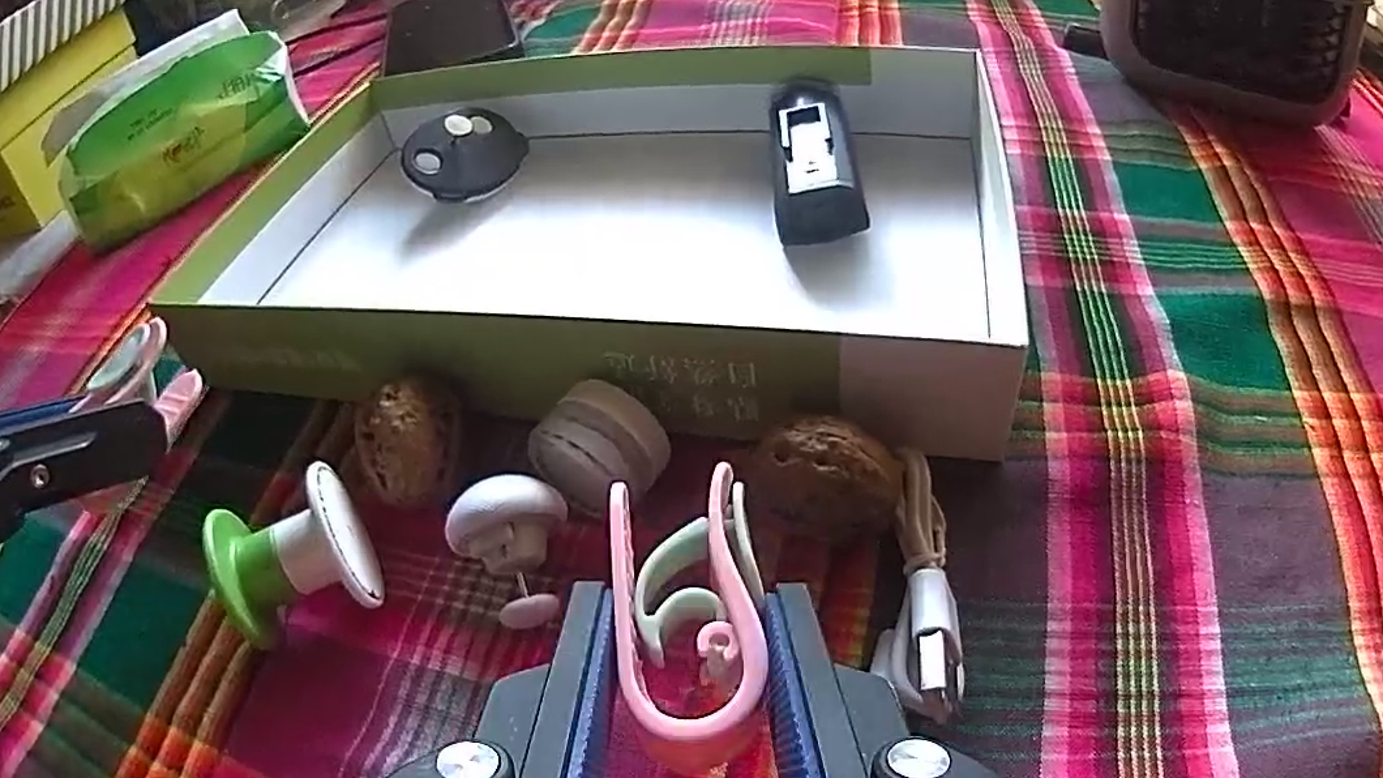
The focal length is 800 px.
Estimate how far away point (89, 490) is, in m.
0.144
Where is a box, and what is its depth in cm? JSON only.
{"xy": [632, 257], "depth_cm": 23.8}
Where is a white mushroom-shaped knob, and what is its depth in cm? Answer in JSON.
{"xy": [501, 522], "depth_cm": 15.5}
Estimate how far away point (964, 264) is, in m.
0.215
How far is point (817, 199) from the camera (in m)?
0.220
